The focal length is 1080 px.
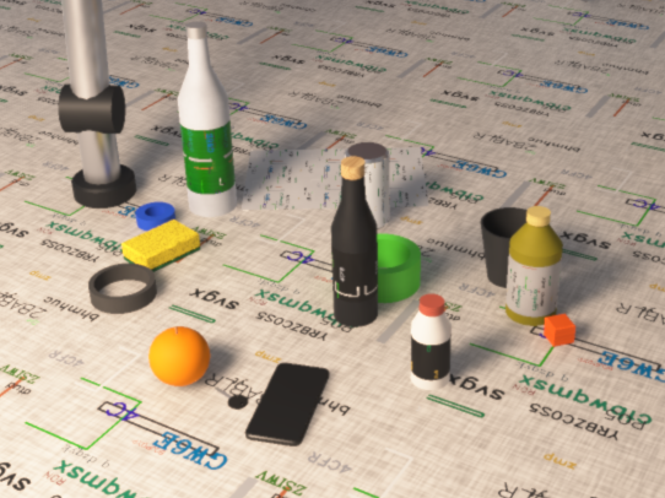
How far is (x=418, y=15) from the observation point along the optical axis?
2463 millimetres

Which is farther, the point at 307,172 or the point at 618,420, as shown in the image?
the point at 307,172

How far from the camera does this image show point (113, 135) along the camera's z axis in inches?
67.13

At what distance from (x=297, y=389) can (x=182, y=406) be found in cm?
14.0

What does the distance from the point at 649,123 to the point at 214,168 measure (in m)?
0.818

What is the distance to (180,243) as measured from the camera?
1582 millimetres

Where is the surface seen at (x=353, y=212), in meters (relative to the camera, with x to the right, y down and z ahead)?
(0.027, -0.045, 1.359)

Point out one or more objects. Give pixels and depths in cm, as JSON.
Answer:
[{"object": "phone", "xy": [287, 405], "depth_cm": 129.4}, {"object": "bottle", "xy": [534, 270], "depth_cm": 138.4}]

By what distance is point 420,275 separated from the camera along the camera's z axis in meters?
1.511

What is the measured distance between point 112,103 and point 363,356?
58.4 cm

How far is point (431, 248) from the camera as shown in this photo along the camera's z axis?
1.602 metres

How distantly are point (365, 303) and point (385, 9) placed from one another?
49.36 inches

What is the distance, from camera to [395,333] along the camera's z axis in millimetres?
1425

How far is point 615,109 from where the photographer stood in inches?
78.78

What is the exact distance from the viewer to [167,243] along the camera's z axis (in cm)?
157.8

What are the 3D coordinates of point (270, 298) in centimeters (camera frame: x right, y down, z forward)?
(-8.6, 6.9, 150.2)
